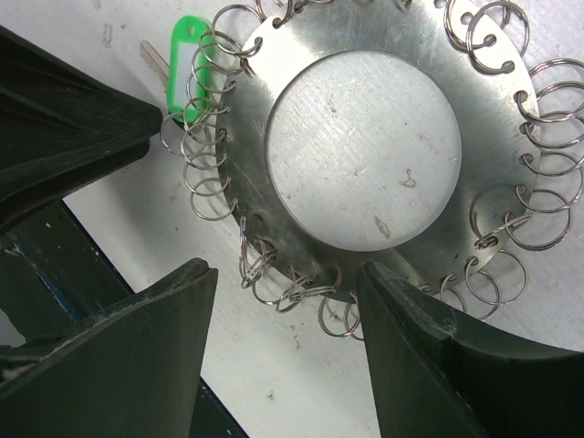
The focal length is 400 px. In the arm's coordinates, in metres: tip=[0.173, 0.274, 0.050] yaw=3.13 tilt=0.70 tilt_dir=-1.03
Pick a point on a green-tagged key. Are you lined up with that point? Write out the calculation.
Green-tagged key: at (191, 26)
Where the gripper would land, going straight down: (324, 231)
Gap right in the picture ~ -0.068 m
Gap up in the picture ~ 0.094 m
Picture right, in the arm's axes = (cos(yaw), sin(yaw)) = (cos(3.13), sin(3.13)) = (-1.000, 0.012)
Picture up, in the arm's axes = (-sin(yaw), cos(yaw)) = (-0.012, -1.000)
Move = gap right * picture right + gap up * picture up = -0.068 * (-1.000, 0.012) + 0.094 * (-0.012, -1.000) = (0.067, -0.095) m
New position = tip + move = (0.173, 0.274) + (0.067, -0.095) = (0.240, 0.179) m
Length of the move = sqrt(0.067**2 + (-0.095)**2) = 0.116 m
Lined up (within 0.02 m)? 0.116 >= 0.02, so no
